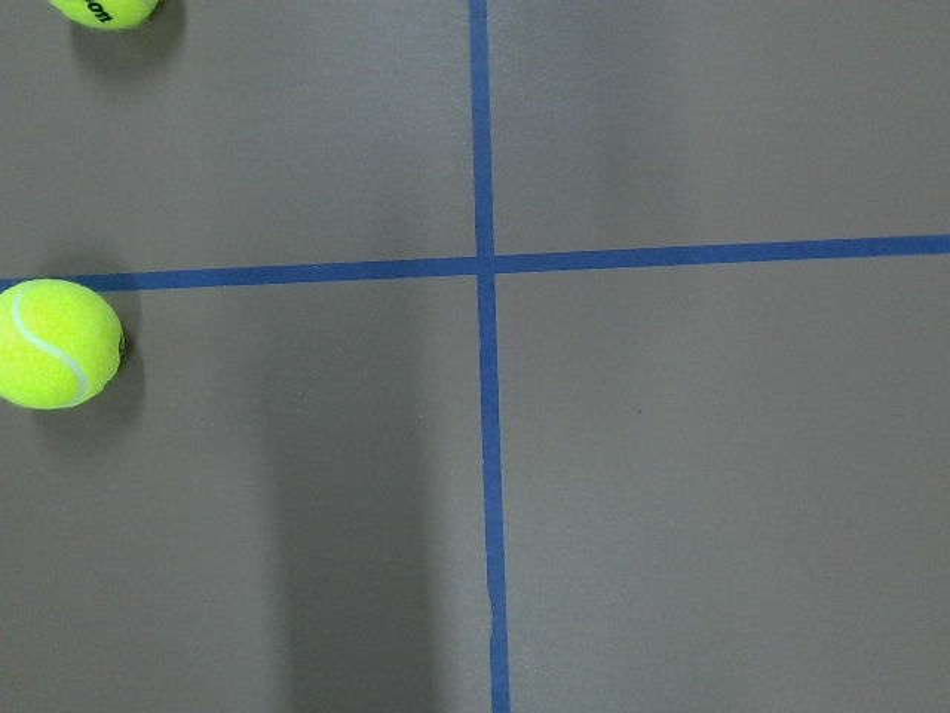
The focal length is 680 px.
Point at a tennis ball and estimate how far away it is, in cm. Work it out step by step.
Pixel: (61, 333)
Endpoints: (61, 281), (61, 407)
Apparent size = 407 - 281 = 126 px
Actual size ≈ 6.4 cm
Depth = focal length * actual size / apparent size = 680 * 6.4 / 126 = 34.5 cm
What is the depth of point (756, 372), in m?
0.37
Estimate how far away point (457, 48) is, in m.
0.38
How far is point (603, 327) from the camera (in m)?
0.38
